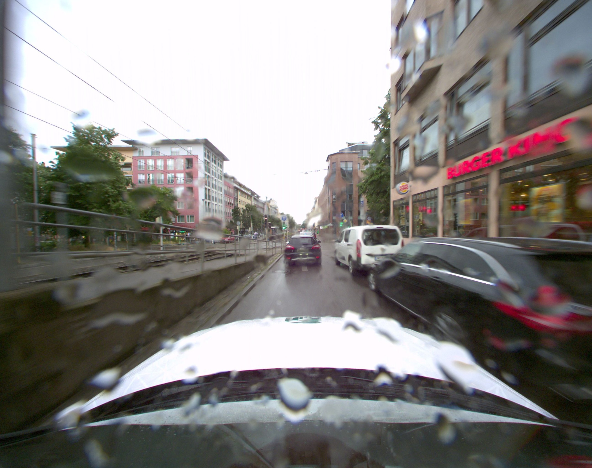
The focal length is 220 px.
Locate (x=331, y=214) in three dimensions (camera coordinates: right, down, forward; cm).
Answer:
(658, -376, 4669)

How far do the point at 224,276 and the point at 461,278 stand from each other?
4966mm

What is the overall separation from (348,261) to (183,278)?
6.16 m

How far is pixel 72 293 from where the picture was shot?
1869 millimetres

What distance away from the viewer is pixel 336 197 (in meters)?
45.6

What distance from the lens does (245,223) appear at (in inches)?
2800

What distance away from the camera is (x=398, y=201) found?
537 inches

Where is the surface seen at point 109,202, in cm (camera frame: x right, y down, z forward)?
(-1984, -314, 2300)

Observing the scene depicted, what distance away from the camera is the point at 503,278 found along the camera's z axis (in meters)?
2.13

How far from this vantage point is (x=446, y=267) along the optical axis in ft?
9.47

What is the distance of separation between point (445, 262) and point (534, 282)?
0.93 meters

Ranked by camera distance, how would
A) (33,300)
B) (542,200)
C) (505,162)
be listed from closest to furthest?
(33,300) → (542,200) → (505,162)

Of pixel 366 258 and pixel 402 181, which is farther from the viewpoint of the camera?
pixel 402 181

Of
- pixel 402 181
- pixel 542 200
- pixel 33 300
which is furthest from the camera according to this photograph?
pixel 402 181

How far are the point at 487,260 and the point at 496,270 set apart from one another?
5.3 inches

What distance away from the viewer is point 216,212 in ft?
175

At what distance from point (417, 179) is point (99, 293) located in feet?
39.1

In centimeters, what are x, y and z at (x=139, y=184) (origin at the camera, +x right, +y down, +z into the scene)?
(-3321, -975, 4586)

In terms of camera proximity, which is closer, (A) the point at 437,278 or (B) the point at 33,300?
(B) the point at 33,300

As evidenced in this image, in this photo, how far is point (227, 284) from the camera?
19.3ft

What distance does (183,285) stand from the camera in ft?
12.4

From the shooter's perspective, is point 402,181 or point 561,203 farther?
point 402,181

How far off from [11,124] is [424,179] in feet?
38.3
